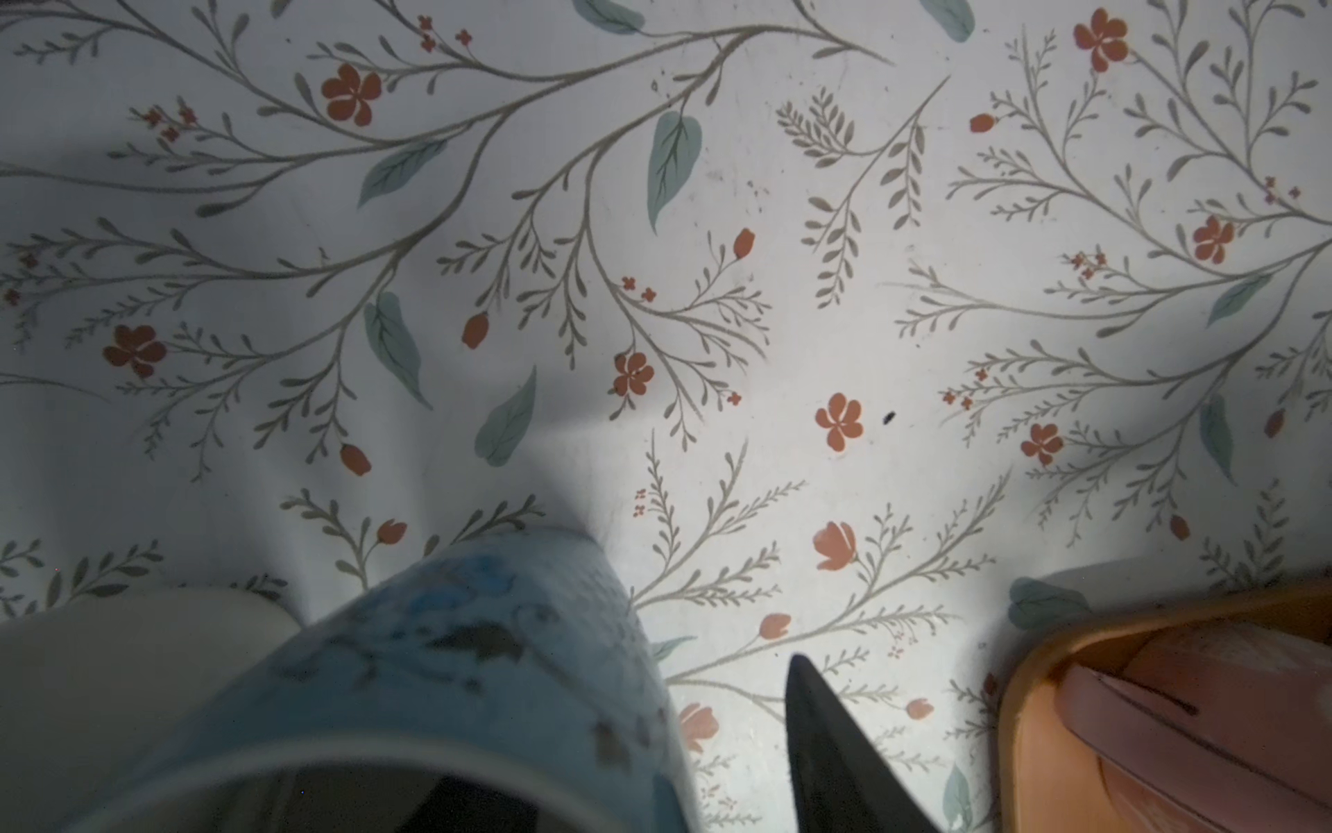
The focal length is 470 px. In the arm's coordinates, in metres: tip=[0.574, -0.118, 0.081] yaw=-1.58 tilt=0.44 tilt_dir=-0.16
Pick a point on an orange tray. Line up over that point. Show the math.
Orange tray: pixel (1052, 791)
Spot straight below the gripper: (648, 577)
Gap right in the picture: about 0.147 m
Gap up in the picture: about -0.078 m
Picture right, in the arm's axes = (cos(yaw), sin(yaw)) = (cos(-1.58), sin(-1.58)) = (-0.009, -1.000)
Picture up, in the arm's axes = (-sin(yaw), cos(yaw)) = (1.000, -0.009)
Move = gap right * picture right + gap up * picture up = 0.147 * (-0.009, -1.000) + (-0.078) * (1.000, -0.009) = (-0.079, -0.146) m
New position = tip + move = (0.574, -0.118) + (-0.079, -0.146) = (0.495, -0.264) m
Distance to move = sqrt((-0.079)^2 + (-0.146)^2) = 0.166 m
Already lined up (within 0.02 m)? 0.166 >= 0.02, so no
